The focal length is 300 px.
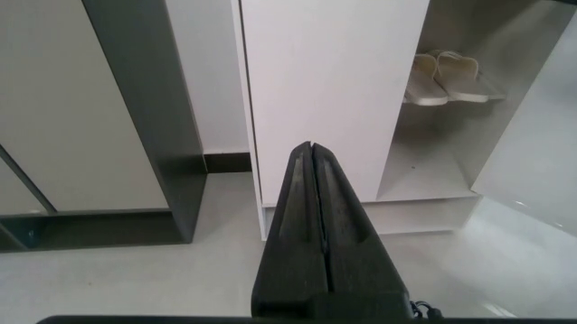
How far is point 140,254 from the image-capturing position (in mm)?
718

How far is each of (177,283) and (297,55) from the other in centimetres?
55.1

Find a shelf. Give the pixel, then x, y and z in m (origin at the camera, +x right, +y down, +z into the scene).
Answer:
[492, 92], at (0.377, -0.129, 0.561)

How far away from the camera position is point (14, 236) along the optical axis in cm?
68.3

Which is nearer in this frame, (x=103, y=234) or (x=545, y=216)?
(x=545, y=216)

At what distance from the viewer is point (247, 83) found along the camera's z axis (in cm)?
45.7

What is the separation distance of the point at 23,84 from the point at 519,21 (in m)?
0.806

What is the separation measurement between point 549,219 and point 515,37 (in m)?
0.352

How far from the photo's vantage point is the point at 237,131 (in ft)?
2.753

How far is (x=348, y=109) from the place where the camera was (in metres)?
0.493

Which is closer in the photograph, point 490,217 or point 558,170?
point 558,170

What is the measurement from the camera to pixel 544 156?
0.535 metres

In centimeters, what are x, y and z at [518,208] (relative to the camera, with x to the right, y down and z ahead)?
(46.4, 9.3, 60.8)

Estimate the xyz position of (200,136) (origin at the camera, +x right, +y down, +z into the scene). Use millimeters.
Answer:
(-250, -71, 843)

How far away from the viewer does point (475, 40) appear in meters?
0.652

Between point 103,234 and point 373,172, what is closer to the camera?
point 373,172

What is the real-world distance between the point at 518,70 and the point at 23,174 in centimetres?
91.1

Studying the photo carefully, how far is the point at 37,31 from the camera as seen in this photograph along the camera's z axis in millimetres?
393
